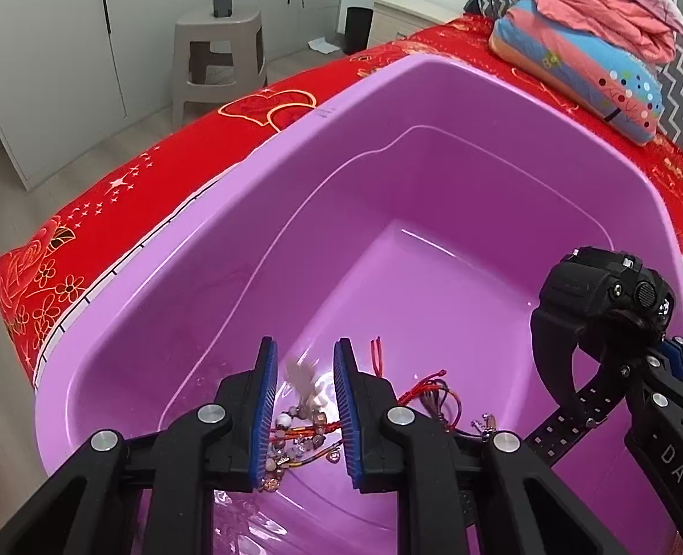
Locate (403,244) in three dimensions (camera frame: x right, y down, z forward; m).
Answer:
(0.065, -0.034, 0.361)

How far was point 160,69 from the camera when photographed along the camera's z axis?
1.12 meters

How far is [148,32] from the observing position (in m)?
0.96

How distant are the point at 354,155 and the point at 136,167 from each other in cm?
31.5

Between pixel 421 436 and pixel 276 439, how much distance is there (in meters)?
0.20

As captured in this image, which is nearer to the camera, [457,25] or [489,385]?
[489,385]

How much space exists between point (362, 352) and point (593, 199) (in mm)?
249

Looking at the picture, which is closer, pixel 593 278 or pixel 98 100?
pixel 593 278

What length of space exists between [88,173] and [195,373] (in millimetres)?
1304

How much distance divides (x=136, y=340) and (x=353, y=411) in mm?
74

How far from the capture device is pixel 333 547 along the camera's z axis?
0.658 feet

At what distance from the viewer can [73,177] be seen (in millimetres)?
996

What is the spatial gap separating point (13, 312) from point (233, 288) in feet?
1.10

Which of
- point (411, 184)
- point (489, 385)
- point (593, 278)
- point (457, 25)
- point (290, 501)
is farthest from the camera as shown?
point (457, 25)

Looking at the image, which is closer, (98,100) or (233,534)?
(233,534)

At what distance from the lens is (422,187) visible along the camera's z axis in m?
0.34

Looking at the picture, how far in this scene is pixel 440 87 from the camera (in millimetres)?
256

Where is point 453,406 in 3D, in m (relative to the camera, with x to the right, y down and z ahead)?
(0.097, 0.110, 0.274)

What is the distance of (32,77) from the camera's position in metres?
0.68

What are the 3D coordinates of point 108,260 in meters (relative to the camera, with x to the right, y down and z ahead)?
(-0.232, -0.015, 0.294)

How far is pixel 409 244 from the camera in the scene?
0.36m

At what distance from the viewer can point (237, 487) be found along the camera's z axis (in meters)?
0.06

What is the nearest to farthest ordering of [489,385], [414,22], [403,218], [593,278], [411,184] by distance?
[593,278], [489,385], [411,184], [403,218], [414,22]
